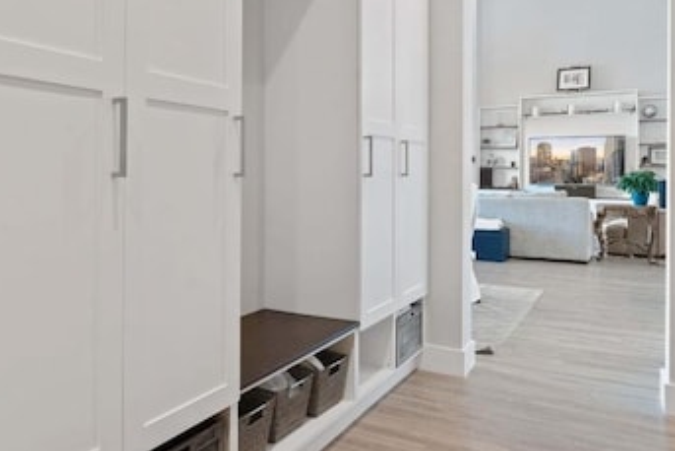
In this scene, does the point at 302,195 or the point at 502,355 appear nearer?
the point at 302,195

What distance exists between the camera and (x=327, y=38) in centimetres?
268

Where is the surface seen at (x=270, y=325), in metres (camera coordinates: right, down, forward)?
(-0.29, 0.41, 2.58)

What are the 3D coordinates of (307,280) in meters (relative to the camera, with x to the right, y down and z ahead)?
(-0.14, 0.24, 2.76)

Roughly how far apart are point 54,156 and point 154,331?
1.70 ft

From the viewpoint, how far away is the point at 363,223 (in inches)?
105

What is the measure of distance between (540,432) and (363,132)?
144 centimetres

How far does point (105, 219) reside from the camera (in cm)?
130

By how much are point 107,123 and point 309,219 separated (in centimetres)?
151

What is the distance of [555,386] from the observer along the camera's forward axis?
3.32m

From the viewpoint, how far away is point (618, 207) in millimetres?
8568

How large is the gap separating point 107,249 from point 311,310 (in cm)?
153

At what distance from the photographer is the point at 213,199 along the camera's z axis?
1684 mm

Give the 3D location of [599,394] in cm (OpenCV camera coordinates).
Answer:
(124, 81, 323)

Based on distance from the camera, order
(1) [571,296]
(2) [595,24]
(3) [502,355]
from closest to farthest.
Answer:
(3) [502,355] → (1) [571,296] → (2) [595,24]

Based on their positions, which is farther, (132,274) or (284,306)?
(284,306)

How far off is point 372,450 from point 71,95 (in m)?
1.84

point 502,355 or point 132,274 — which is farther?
point 502,355

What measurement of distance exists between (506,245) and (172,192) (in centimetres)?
690

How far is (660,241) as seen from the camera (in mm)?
8188

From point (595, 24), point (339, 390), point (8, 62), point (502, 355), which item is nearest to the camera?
point (8, 62)

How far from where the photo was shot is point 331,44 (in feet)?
8.76

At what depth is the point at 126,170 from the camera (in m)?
1.33
